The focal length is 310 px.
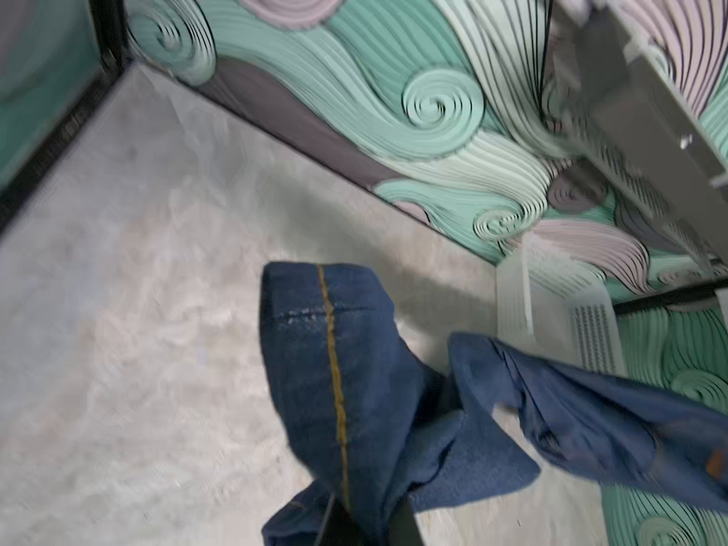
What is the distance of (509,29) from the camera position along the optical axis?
384mm

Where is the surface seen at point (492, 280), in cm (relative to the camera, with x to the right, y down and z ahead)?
(30.8, 1.9, 72.8)

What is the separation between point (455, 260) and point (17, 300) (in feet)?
2.198

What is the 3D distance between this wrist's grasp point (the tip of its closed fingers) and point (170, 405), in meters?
0.346

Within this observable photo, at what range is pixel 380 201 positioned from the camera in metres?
0.620

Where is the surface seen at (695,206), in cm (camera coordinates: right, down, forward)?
(37.8, -7.1, 34.6)

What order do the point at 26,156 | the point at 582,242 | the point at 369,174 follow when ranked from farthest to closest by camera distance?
the point at 582,242 → the point at 369,174 → the point at 26,156

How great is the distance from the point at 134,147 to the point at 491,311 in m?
0.699

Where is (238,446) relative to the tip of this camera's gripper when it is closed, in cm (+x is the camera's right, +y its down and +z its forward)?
(-15.2, 14.4, 27.3)

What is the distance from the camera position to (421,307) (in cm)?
58.6

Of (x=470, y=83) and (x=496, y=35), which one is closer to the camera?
(x=496, y=35)

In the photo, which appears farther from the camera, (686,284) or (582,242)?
(686,284)

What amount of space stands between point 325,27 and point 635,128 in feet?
1.241

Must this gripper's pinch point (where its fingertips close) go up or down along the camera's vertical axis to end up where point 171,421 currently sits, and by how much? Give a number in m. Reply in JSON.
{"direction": "down", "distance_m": 0.104}

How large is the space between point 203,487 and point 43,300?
252 mm

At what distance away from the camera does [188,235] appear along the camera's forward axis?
0.413m

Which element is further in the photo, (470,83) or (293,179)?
(293,179)

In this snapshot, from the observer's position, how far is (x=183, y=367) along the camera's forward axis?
14.29 inches

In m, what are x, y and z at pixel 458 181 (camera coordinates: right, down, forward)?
(0.184, -0.164, 0.594)

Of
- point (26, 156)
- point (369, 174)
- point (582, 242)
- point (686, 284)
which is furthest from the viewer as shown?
point (686, 284)

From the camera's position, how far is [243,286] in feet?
1.404

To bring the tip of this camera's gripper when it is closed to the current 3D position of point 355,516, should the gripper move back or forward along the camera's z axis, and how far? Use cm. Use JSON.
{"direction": "back", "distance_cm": 2.9}

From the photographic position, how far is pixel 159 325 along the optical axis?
0.365 meters

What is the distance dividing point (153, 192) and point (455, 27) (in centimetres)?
43.8

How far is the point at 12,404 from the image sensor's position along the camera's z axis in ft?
0.939

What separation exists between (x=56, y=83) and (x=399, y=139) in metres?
0.475

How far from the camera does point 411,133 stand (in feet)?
1.717
